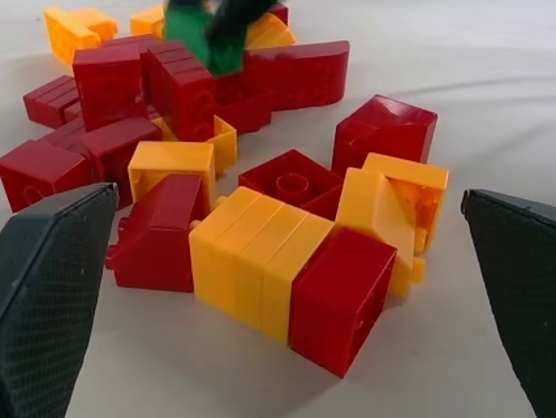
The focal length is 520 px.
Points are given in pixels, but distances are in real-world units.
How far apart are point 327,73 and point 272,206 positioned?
0.13 meters

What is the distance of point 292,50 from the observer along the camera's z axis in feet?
0.89

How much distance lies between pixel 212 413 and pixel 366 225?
7.2cm

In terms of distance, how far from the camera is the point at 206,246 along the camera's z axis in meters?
0.16

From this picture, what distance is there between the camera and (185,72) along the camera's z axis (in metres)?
0.21

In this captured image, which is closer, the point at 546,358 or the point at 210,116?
the point at 546,358

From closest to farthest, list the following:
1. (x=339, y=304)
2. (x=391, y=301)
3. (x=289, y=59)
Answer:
(x=339, y=304) → (x=391, y=301) → (x=289, y=59)

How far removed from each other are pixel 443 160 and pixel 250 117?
0.10 m

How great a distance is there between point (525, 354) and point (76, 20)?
300 mm

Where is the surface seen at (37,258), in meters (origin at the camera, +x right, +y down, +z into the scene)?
(-0.032, 0.006, 0.066)

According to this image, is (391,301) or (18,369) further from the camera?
(391,301)

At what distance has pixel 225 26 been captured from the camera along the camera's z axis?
249mm

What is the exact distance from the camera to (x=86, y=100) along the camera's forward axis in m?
0.23

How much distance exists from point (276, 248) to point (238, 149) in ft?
0.35

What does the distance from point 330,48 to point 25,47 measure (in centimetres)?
21.5

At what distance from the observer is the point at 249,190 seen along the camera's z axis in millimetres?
177

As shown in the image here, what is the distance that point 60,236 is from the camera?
0.07 metres

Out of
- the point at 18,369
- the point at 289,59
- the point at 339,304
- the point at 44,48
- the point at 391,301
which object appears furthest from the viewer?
the point at 44,48

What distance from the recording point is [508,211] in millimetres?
89

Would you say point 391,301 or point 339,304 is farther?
point 391,301

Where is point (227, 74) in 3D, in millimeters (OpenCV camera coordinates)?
(-26, -70, 261)

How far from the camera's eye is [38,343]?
66mm

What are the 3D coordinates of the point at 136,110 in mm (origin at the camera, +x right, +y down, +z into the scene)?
(-67, -47, 236)
